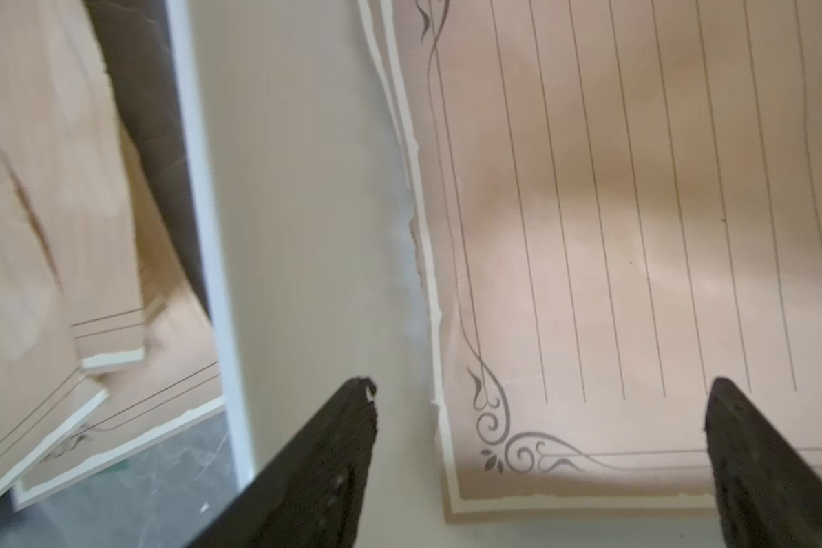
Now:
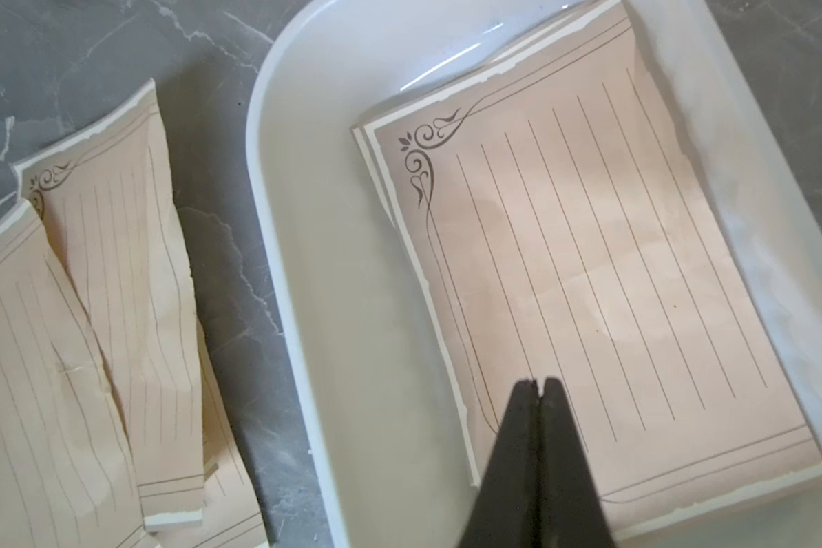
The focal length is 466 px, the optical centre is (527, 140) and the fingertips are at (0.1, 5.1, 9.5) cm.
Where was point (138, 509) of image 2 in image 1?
[73, 351]
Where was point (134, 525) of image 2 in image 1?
[70, 368]
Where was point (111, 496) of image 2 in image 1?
[43, 337]
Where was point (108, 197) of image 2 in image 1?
out of view
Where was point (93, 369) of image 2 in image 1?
[4, 195]
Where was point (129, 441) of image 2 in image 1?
[56, 276]
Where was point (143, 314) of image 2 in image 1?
[51, 124]
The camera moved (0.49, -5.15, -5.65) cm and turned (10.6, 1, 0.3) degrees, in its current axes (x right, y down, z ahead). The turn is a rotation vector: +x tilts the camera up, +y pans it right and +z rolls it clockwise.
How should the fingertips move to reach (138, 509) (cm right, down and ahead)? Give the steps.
Match in image 1: (73, 351)
Lens distortion: small
With the camera's turn undone = (73, 351) rotated by (-10.6, -1, -0.3) degrees = (5, 474)
Parallax in x = 5 - 138 = -133 px
Pixels from centre = 5 - 527 = -522 px
Depth = (focal length · move right - pixels from centre · move ahead) / parallax = (466 · 0.49 - (-522) · (-5.65)) / (-133) = (228.34 - 2949.3) / (-133) = -2720.96 / (-133) = 20.5 cm
Right of the camera ≈ -17.3 cm
Down from the camera ≈ 15.2 cm
Offset = (right, down, depth) - fingertips = (-17.3, 15.2, 20.5) - (0.1, 5.1, 9.5) = (-17.4, 10.1, 11.0) cm
Between the fingers? no
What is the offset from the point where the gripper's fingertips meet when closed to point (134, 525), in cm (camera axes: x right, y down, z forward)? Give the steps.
Match in image 1: (70, 368)
Lens distortion: small
With the camera's turn undone = (70, 368) rotated by (-10.6, -1, -0.3) degrees = (-2, 496)
Parallax in x = -2 - 134 = -136 px
Pixels from centre = -2 - 527 = -529 px
Depth = (focal length · move right - pixels from centre · move ahead) / parallax = (466 · 0.49 - (-529) · (-5.65)) / (-136) = (228.34 - 2988.85) / (-136) = -2760.51 / (-136) = 20.3 cm
Right of the camera ≈ -17.3 cm
Down from the camera ≈ 15.7 cm
Offset = (right, down, depth) - fingertips = (-17.3, 15.7, 20.3) - (0.1, 5.1, 9.5) = (-17.4, 10.6, 10.8) cm
Between the fingers? no
